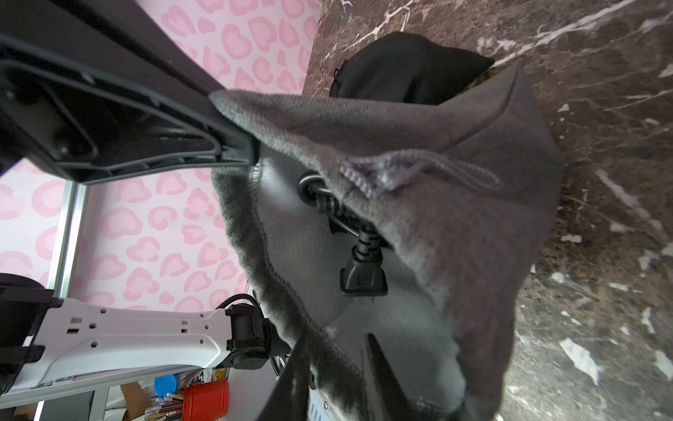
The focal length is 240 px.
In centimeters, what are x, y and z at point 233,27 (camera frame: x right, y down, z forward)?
(-24.8, -41.9, 57.7)

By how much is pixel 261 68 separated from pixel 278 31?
0.106 meters

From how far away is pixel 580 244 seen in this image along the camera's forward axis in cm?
18.2

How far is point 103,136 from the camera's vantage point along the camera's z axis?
3.50 inches

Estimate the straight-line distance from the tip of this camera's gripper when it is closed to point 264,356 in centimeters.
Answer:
36.8

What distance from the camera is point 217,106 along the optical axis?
0.076 m

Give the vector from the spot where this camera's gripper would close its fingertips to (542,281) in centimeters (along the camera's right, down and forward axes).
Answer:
(17.3, 0.4, 10.1)

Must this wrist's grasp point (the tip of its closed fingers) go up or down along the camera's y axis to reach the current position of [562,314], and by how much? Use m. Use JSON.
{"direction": "down", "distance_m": 0.025}

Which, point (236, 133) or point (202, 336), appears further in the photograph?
point (202, 336)

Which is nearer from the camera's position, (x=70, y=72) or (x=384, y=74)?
(x=70, y=72)

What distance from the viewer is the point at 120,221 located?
1.743ft

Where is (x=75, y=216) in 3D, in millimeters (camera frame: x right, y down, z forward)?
(-513, 9, 464)

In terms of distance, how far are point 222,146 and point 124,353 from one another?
326 millimetres

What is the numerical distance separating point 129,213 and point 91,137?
0.592 m

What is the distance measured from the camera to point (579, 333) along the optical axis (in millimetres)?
176

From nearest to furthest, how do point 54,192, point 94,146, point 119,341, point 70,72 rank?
1. point 70,72
2. point 94,146
3. point 119,341
4. point 54,192

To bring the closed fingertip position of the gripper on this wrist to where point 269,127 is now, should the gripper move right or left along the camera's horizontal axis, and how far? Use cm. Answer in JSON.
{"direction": "left", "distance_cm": 2.0}

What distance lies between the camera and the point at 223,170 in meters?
0.099

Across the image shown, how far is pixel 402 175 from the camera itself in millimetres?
71

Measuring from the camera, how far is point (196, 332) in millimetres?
338

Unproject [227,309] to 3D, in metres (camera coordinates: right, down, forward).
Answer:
(-0.183, 0.157, 0.403)

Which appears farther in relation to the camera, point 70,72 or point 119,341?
point 119,341

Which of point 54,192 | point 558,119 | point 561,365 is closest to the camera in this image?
point 561,365

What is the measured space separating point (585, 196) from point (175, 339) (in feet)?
1.513

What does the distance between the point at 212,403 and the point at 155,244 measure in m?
0.444

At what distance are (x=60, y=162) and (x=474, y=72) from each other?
327 millimetres

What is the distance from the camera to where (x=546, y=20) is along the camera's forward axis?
0.726 ft
